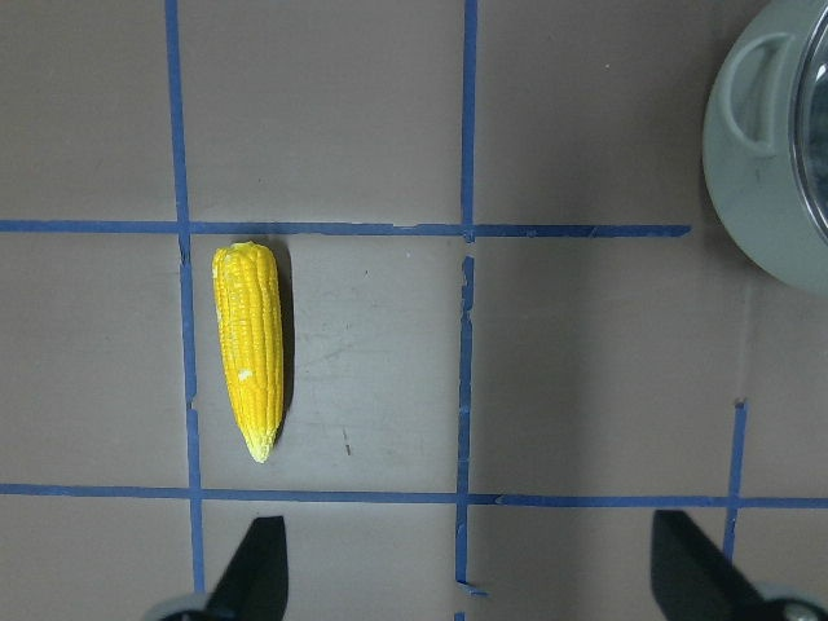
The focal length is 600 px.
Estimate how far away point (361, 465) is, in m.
0.530
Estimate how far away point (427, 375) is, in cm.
51.6
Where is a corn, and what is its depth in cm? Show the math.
Position in the image: (250, 347)
Endpoints: (241, 244), (262, 460)
Size in the image = √((262 - 241)² + (460 - 244)²) = 217 px
True size ≈ 18.5 cm
Distance from the camera = focal length × true size / size in the image = 600 × 18.5 / 217 = 51.2 cm
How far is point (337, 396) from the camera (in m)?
0.521
